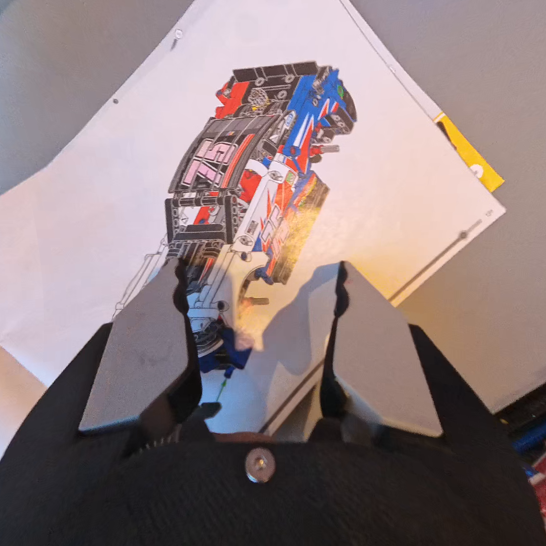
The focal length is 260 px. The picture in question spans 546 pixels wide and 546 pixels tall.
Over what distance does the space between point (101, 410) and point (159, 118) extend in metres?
0.147

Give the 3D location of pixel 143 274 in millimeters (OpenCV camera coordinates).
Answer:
(-71, 1, 138)

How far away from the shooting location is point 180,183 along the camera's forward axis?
144 millimetres

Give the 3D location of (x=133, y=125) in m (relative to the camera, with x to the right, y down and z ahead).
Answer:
(-0.077, -0.081, 0.142)

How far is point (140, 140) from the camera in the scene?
0.467 ft

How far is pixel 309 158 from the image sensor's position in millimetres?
151

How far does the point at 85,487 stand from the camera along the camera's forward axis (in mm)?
46

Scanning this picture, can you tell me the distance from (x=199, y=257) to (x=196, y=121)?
0.075 m

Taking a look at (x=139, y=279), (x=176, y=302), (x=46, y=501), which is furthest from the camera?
(x=139, y=279)

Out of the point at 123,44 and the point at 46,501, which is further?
the point at 123,44

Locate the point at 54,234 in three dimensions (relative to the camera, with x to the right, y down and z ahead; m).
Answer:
(-0.117, -0.020, 0.133)

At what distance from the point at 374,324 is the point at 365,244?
2.91 inches

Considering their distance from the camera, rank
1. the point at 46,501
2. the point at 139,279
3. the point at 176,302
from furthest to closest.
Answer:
the point at 139,279, the point at 176,302, the point at 46,501

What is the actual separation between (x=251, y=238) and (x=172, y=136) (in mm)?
71

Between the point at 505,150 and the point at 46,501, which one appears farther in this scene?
the point at 505,150

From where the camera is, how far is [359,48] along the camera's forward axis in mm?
153

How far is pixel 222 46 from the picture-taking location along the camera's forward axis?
0.483 feet

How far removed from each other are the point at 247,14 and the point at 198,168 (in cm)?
8.7

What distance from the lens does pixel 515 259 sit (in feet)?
0.530

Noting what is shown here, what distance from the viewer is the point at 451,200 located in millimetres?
157

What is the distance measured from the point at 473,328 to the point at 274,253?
12.9cm

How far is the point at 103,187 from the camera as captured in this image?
13.9 cm

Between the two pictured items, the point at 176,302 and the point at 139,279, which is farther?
the point at 139,279
